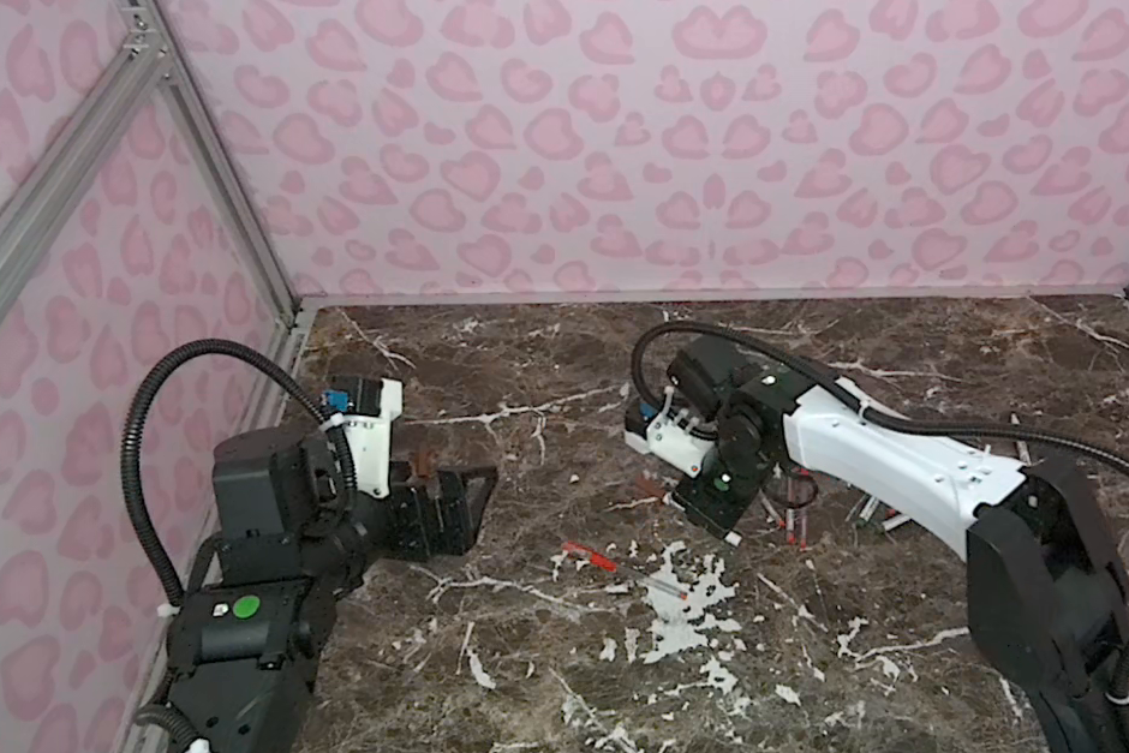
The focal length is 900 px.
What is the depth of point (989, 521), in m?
0.554
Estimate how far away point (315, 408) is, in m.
0.654
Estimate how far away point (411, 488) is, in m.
0.669
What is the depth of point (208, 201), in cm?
109.4
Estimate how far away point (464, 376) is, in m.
1.154
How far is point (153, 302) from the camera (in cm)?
98.8
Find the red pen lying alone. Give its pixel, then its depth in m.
(572, 547), 0.987 m
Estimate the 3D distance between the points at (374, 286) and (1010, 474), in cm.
94.9
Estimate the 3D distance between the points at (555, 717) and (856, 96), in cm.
75.1
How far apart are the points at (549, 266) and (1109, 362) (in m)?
0.748
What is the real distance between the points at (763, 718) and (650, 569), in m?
0.194
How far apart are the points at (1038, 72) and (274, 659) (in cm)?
96.1
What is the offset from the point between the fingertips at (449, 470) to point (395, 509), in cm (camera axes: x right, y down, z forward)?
-1.7, 1.9, -10.0
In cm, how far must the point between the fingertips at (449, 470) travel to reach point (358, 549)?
14.4
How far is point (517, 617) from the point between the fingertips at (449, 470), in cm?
23.7
